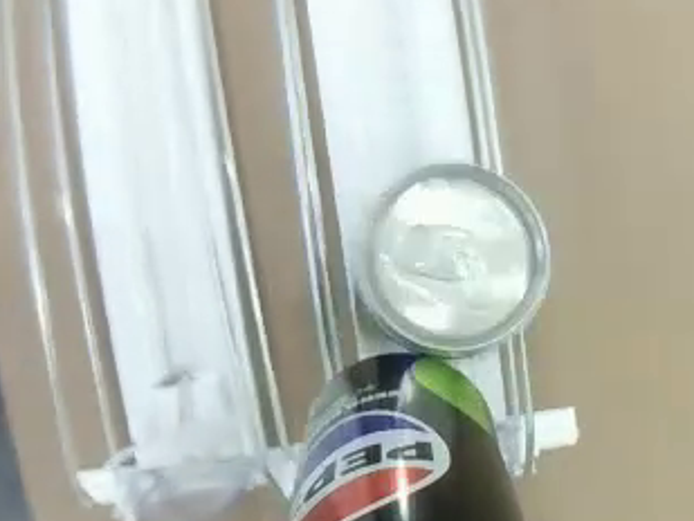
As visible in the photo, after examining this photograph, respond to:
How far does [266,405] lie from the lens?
0.380 m

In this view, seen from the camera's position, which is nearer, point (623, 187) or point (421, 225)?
point (421, 225)

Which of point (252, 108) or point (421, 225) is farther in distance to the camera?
point (252, 108)

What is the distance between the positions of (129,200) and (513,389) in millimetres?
204

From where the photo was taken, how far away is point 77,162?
0.385 metres

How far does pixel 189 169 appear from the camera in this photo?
14.86 inches

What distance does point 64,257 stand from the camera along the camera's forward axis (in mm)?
388

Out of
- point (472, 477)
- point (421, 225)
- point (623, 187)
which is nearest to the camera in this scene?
point (472, 477)

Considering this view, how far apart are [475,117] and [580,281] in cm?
9.1

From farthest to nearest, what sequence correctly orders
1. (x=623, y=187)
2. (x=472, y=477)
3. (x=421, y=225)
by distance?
(x=623, y=187), (x=421, y=225), (x=472, y=477)

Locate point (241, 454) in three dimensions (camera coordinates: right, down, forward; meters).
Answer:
(-0.052, 0.092, 0.380)

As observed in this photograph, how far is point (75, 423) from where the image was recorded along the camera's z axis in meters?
0.391

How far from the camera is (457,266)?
23.1 cm

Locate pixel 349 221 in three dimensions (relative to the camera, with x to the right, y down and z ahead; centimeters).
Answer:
(0.1, -1.8, 37.4)

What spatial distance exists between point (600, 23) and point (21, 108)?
284 millimetres

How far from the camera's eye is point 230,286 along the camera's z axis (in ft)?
1.241

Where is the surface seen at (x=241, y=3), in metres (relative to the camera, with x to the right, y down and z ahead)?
(-0.050, -0.124, 0.375)

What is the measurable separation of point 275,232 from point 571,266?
0.458 ft

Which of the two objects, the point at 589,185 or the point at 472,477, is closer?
the point at 472,477

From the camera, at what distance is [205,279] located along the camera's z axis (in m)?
0.379

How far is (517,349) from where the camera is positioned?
0.373 metres

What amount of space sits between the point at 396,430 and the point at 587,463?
24.3cm
